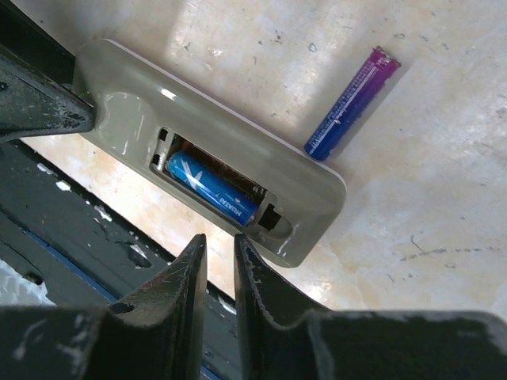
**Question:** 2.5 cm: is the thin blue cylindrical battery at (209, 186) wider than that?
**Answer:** No.

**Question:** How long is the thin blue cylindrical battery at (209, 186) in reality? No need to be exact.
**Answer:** 4 cm.

